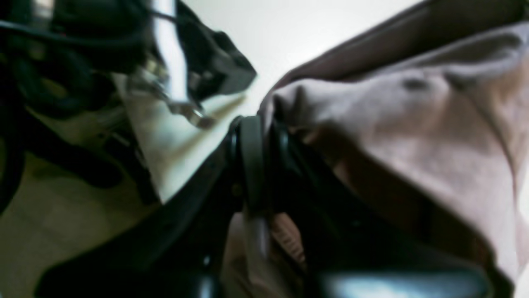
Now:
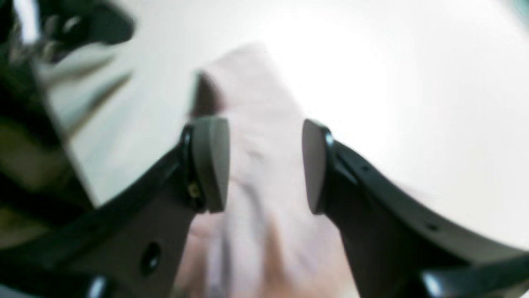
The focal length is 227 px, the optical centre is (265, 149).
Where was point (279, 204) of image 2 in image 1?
hidden
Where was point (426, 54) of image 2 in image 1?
out of view
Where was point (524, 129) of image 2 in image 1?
out of view
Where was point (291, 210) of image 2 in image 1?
hidden
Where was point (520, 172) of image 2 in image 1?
out of view
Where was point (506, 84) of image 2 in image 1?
out of view
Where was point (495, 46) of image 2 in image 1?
out of view
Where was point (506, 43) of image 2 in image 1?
out of view
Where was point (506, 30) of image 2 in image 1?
out of view
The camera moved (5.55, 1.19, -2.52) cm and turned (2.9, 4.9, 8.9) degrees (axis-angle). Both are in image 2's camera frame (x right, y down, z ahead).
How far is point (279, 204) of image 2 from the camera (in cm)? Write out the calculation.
Same point in image 1: hidden, so can't triangulate
Depth ≈ 22.8 cm
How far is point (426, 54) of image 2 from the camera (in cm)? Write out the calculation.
Same point in image 1: out of view, so can't triangulate
Depth ≈ 30.3 cm
